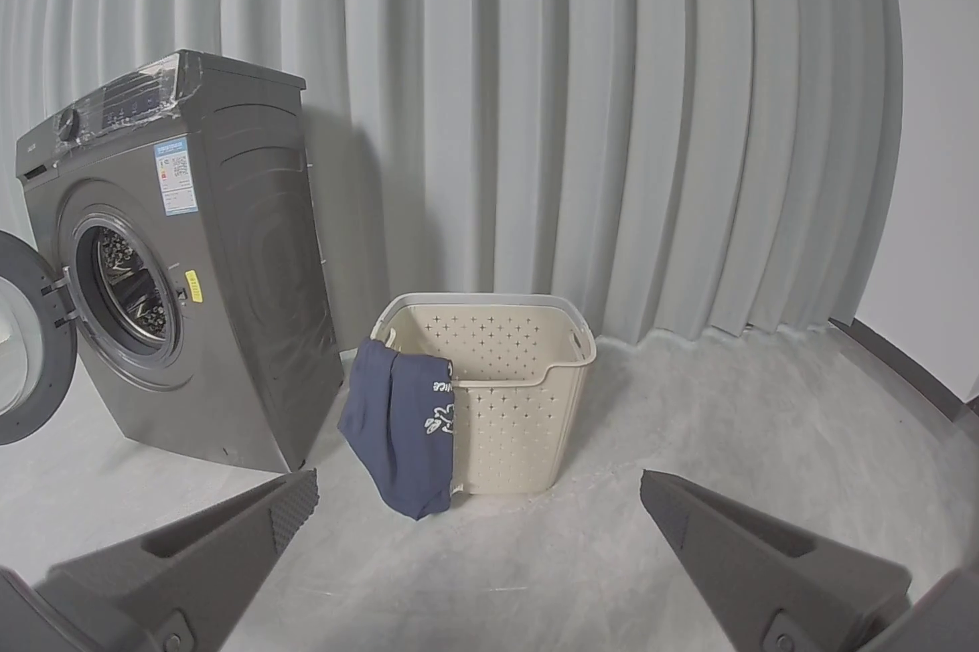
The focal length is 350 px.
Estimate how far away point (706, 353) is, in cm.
113.4
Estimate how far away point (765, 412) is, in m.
0.838
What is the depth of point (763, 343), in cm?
117.4
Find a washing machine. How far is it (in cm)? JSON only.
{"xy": [172, 266], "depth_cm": 47.1}
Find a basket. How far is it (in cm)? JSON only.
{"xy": [520, 352], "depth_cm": 79.5}
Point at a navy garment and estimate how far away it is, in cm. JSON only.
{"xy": [396, 420], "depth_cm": 52.2}
